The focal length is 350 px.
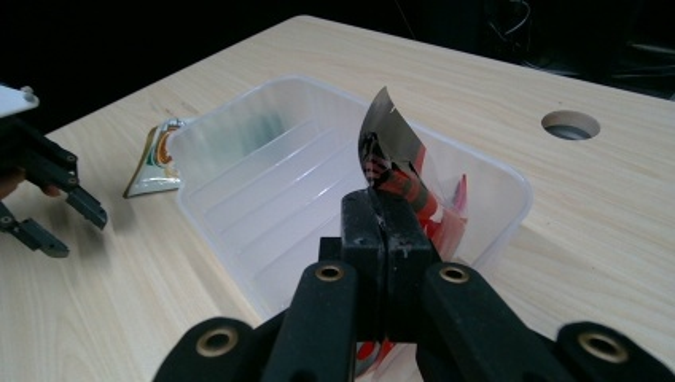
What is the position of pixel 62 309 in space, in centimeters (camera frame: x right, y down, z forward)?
(-22.7, 9.8, 28.4)

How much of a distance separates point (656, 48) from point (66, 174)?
2212 mm

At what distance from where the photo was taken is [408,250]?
77 mm

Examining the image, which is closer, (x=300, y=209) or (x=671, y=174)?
(x=300, y=209)

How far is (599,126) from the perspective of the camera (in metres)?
0.331

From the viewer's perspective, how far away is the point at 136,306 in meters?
0.274

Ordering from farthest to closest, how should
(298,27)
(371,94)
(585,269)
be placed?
(298,27) → (371,94) → (585,269)

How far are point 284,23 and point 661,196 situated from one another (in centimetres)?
64.1

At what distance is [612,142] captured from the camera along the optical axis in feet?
1.029

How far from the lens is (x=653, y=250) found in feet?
0.779

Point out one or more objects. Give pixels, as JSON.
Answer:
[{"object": "thin red foil packet", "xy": [394, 163]}]

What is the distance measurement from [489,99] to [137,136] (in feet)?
1.467

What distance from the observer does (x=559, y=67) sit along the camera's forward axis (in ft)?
4.729

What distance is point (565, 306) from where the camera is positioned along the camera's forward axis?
0.726ft

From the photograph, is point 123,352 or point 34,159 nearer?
point 123,352

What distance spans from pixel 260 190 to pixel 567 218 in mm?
236

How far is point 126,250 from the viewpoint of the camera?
0.319 meters

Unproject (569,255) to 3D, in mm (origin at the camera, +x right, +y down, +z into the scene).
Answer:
(166, 46, 245)
